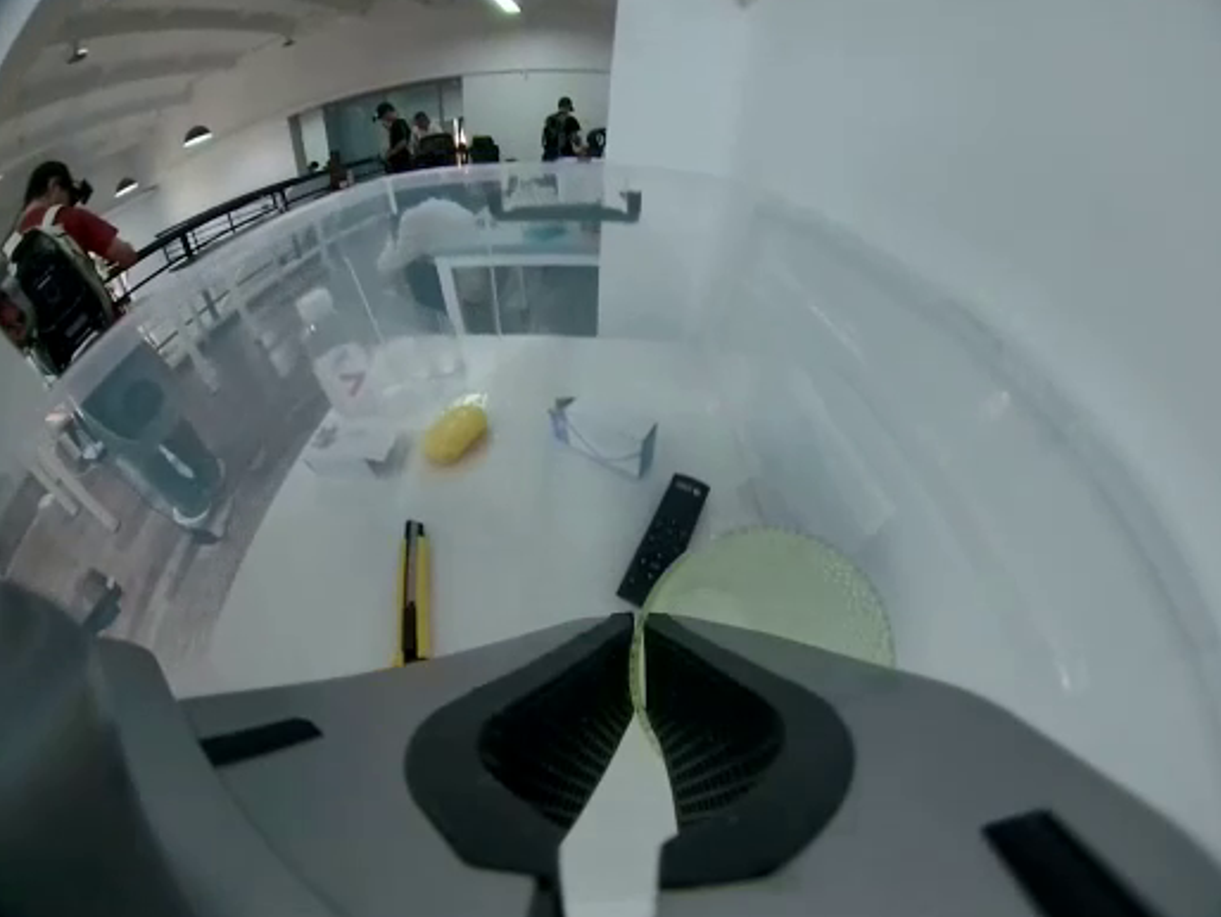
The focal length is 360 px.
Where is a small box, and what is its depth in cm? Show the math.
Pixel: (616, 440)
Edges: (551, 419), (653, 453)
Size in pixels = √((653 - 551)² + (453 - 419)²) = 108 px
True size ≈ 12.5 cm
Depth = focal length · true size / size in pixels = 360 · 12.5 / 108 = 41.7 cm
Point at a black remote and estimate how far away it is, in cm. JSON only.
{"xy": [678, 511], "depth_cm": 35.7}
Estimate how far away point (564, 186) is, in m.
0.332
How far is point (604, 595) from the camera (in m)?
0.309
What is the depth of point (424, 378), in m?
0.502
